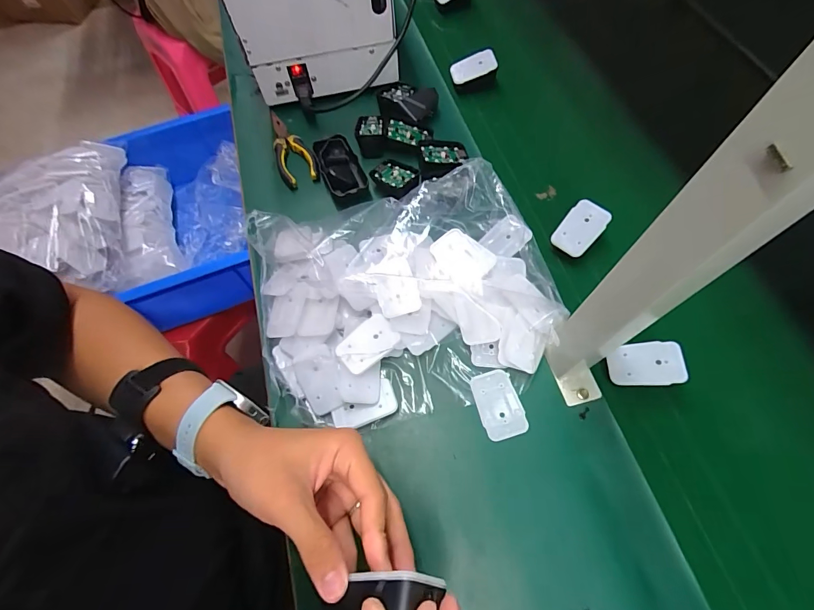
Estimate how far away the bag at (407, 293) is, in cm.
43.4
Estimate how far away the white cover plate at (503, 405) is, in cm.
41.1
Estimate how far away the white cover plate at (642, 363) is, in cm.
40.0
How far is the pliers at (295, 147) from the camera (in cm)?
56.9
